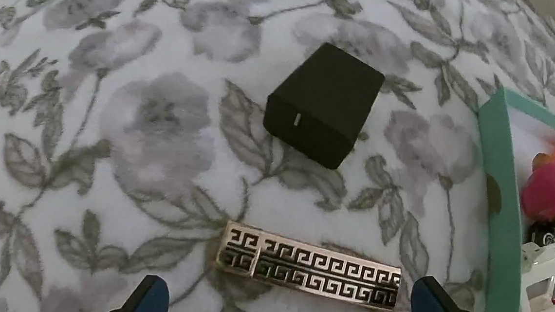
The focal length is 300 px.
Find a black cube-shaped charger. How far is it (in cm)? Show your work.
Location: (324, 106)
Opposite edges: (285, 80), (363, 126)
Size in pixels = sqrt((363 - 285)^2 + (126 - 80)^2) = 91 px
Real size ≈ 4.0 cm
Distance from the camera = focal length * real size / size in pixels = 300 * 4.0 / 91 = 13.2 cm
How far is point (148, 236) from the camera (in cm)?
12.7
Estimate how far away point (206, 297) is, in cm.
12.4
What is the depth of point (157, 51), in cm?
15.6
